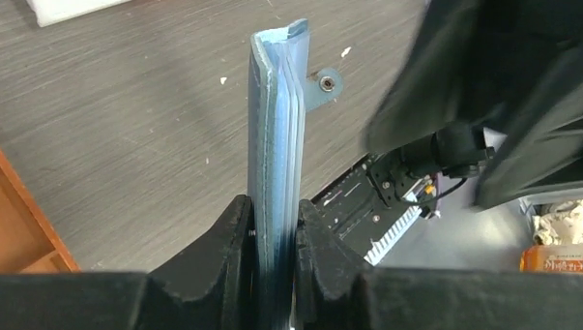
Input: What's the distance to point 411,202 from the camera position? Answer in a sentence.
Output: Looking through the camera, point 411,202 is about 67 centimeters away.
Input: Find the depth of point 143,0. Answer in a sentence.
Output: Point 143,0 sits 47 centimeters from the camera.
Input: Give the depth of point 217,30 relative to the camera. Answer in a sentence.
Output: Point 217,30 sits 53 centimeters from the camera.
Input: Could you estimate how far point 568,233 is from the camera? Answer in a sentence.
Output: The range from the camera to point 568,233 is 85 centimeters.
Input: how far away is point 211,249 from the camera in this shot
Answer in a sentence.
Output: Measured from the camera, point 211,249 is 10 centimeters away.
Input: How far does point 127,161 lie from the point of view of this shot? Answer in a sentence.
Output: In this image, the depth of point 127,161 is roughly 43 centimeters.
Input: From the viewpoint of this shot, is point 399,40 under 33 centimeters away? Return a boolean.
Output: False
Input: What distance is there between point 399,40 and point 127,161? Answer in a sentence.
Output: distance from point 399,40 to point 127,161 is roughly 54 centimeters
